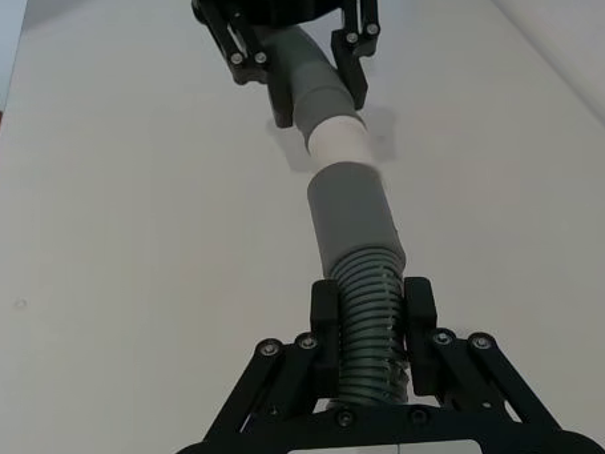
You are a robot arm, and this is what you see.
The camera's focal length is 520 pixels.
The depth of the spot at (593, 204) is 39 cm.
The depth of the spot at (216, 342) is 30 cm.
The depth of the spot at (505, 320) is 32 cm.
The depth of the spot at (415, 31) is 60 cm.
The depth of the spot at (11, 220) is 36 cm.
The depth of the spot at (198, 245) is 35 cm.
